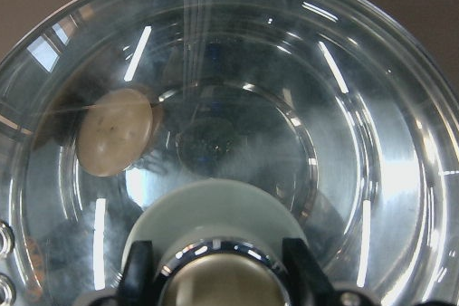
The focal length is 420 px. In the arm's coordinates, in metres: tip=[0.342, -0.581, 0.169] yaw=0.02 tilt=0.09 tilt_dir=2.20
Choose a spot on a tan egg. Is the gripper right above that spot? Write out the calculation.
Tan egg: at (117, 124)
Spot straight below the gripper: (215, 260)
Gap right in the picture ≈ -0.052 m
Gap up in the picture ≈ 0.047 m
Picture right, in the arm's axes = (cos(yaw), sin(yaw)) = (cos(0.02), sin(0.02)) = (1.000, 0.020)
Picture up, in the arm's axes = (-sin(yaw), cos(yaw)) = (-0.020, 1.000)
Move = gap right × picture right + gap up × picture up = -0.052 × (1.000, 0.020) + 0.047 × (-0.020, 1.000) = (-0.053, 0.046) m
Goal = tip + move = (0.342, -0.581) + (-0.053, 0.046) = (0.289, -0.535) m
Distance to move = √((-0.053)² + 0.046²) = 0.070 m
Lined up (within 0.02 m)? 0.070 ≥ 0.02, so no
